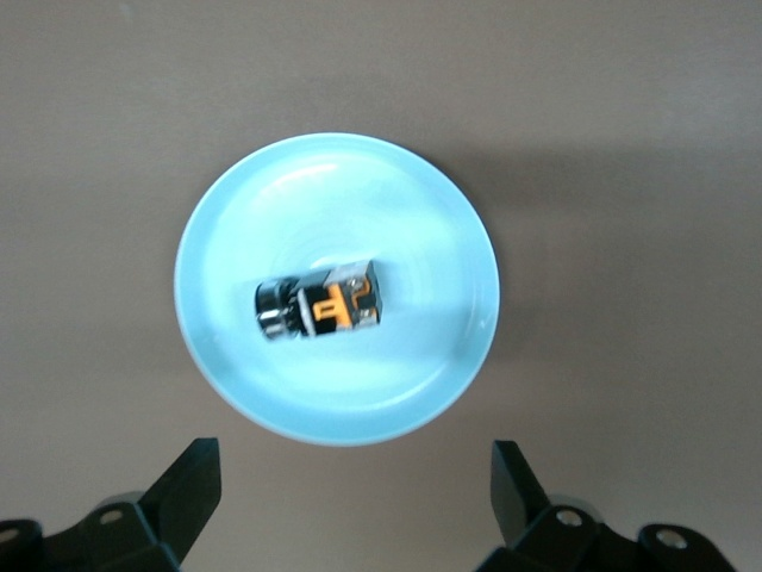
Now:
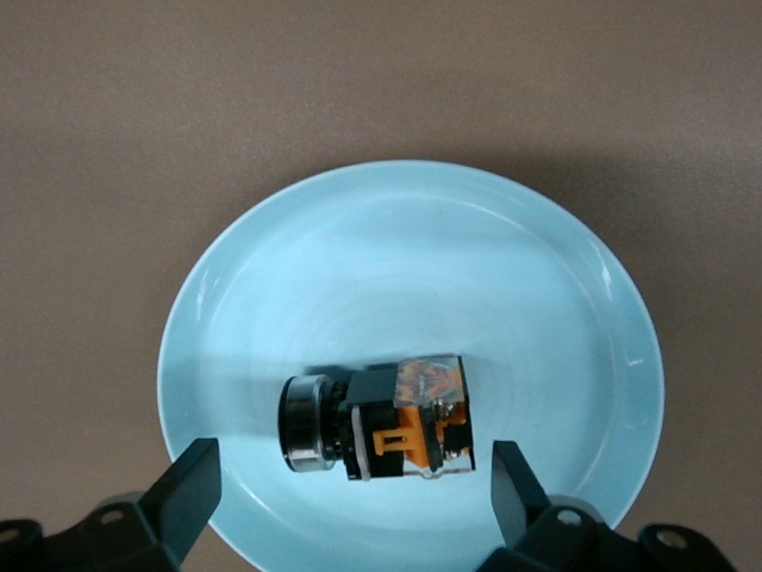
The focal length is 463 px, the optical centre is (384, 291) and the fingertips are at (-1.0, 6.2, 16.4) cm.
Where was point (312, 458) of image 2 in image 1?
[280, 331]
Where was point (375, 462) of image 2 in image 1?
[318, 326]
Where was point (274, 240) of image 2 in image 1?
[244, 193]
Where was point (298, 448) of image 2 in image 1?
[270, 325]
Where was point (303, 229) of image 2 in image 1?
[262, 184]
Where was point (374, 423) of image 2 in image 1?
[313, 298]
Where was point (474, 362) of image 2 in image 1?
[382, 264]
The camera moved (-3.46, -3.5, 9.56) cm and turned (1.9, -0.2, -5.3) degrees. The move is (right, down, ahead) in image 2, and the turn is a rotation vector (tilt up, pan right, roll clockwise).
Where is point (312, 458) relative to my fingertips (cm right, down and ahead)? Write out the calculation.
In image 1: (280, 331)
Lens distortion: small
With the camera's turn undone = (280, 331) rotated by (-1.9, 0.2, 5.3) degrees = (277, 337)
Shift in y = 337 - 458 = -121 px
Pixels from centre = 337 - 291 = 46 px
Depth = (focal length * move down - pixels from centre * move ahead) / shift = (463 * (-3.5) - 46 * 9.56) / (-121) = (-1620.5 - 439.76) / (-121) = -2060.26 / (-121) = 17.0 cm
Right of the camera = (x - centre x) * depth / focal length = (312 - 384) * 17.0 / 463 = -2.6 cm
Down from the camera = (y - centre y) * depth / focal length = (458 - 291) * 17.0 / 463 = 6.1 cm
Offset = (right, down, depth) - fingertips = (-2.6, 6.1, 17.0) - (-1.0, 6.2, 16.4) = (-1.6, -0.1, 0.6) cm
Between the fingers? maybe
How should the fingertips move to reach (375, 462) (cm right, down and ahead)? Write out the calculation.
In image 1: (318, 326)
Lens distortion: small
With the camera's turn undone = (318, 326) rotated by (-1.9, 0.2, 5.3) degrees = (316, 335)
Shift in y = 335 - 462 = -127 px
Pixels from centre = 335 - 291 = 44 px
Depth = (focal length * move down - pixels from centre * move ahead) / shift = (463 * (-3.5) - 44 * 9.56) / (-127) = (-1620.5 - 420.64) / (-127) = -2041.14 / (-127) = 16.1 cm
Right of the camera = (x - centre x) * depth / focal length = (375 - 384) * 16.1 / 463 = -0.3 cm
Down from the camera = (y - centre y) * depth / focal length = (462 - 291) * 16.1 / 463 = 5.9 cm
Offset = (right, down, depth) - fingertips = (-0.3, 5.9, 16.1) - (-1.0, 6.2, 16.4) = (0.7, -0.3, -0.3) cm
Between the fingers? yes
